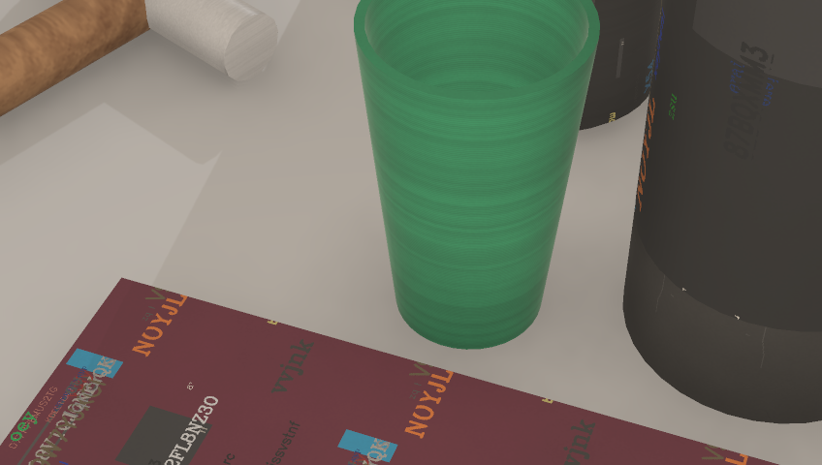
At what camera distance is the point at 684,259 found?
1.371 ft

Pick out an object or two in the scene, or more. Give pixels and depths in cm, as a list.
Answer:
- cup [473, 152]: 39.7 cm

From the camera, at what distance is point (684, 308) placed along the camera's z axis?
429 mm

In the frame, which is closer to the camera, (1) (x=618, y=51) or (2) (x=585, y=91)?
(2) (x=585, y=91)

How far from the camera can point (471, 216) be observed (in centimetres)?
41.6

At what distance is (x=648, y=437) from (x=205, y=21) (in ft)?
0.756

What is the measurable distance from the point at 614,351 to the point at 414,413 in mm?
71

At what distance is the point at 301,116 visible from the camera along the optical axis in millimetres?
544

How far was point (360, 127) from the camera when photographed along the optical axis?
0.539m

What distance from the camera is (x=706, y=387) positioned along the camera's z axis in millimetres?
441

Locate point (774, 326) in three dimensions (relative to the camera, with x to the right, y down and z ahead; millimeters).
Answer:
(100, 26, 414)

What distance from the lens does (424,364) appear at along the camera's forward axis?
1.449 ft

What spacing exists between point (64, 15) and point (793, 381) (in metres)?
0.288

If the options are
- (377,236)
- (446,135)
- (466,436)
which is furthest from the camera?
(377,236)

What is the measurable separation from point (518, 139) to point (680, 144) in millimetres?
43

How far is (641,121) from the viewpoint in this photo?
1.774 feet

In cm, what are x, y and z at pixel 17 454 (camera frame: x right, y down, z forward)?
(-10.9, 6.2, 41.9)

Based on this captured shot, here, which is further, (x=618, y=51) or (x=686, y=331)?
(x=618, y=51)
